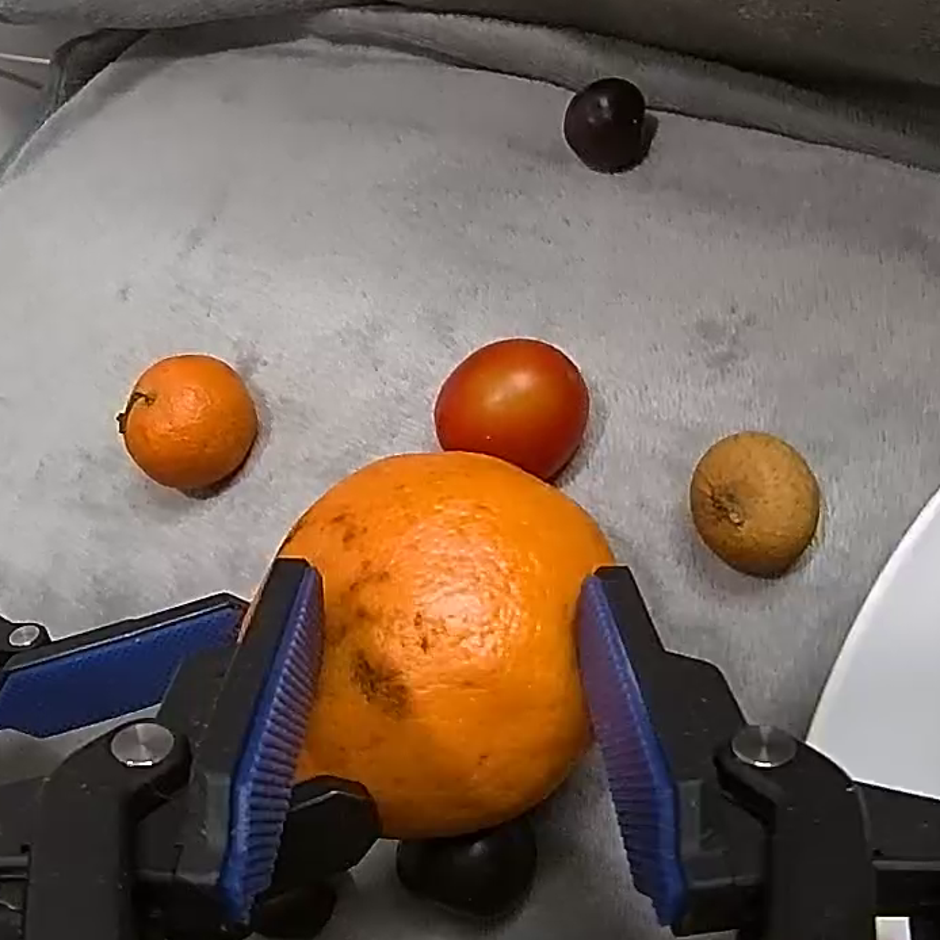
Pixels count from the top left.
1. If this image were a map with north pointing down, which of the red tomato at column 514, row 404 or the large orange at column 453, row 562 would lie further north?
the large orange
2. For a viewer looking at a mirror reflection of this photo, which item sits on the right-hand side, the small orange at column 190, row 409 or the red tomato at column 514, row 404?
the small orange
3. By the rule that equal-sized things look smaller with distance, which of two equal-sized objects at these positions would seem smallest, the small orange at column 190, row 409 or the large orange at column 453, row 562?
the small orange
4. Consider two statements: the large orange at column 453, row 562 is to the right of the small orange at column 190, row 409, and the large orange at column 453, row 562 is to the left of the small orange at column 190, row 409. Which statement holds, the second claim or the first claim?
the first claim
